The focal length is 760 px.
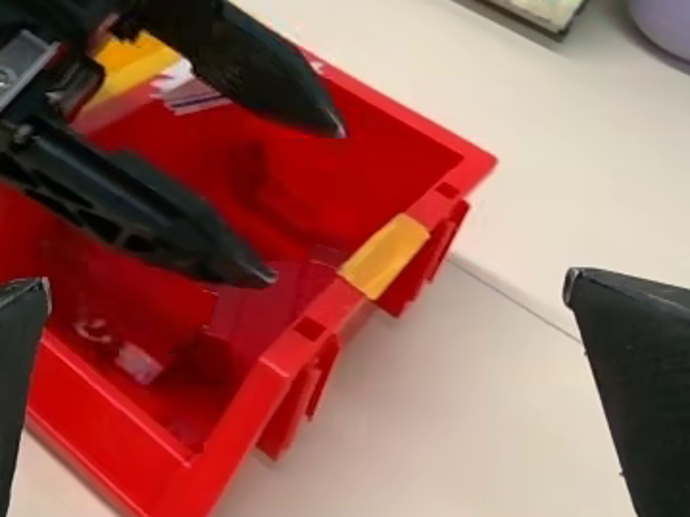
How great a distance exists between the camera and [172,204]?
0.606 ft

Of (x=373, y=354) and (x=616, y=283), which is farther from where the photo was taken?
(x=373, y=354)

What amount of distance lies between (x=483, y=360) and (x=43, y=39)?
227 millimetres

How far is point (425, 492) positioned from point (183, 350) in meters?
0.102

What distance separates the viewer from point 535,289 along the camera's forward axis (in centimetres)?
37.2

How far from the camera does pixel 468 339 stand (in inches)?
13.37

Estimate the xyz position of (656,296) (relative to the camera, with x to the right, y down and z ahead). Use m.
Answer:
(0.035, 0.004, 0.091)

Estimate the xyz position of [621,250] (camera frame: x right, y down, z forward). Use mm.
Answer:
(140, -4, 412)

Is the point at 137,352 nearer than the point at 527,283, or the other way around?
the point at 137,352

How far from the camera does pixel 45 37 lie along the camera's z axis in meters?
0.180

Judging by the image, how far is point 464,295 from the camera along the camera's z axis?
0.356 meters

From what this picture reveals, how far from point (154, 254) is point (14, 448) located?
0.111 metres

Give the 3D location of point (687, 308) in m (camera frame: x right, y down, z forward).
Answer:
(0.036, 0.005, 0.086)

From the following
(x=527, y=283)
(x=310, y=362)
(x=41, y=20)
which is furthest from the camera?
(x=527, y=283)

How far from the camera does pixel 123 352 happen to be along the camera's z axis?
268mm

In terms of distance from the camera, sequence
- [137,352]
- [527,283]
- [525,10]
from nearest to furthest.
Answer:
[137,352]
[527,283]
[525,10]

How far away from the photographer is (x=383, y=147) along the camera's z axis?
12.24 inches

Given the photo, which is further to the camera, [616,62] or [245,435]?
[616,62]

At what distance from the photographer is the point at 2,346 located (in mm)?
82

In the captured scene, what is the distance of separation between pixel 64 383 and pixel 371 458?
4.67 inches

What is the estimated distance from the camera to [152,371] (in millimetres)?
269

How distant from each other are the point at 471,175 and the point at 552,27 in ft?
0.955

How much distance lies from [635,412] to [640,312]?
0.45 inches
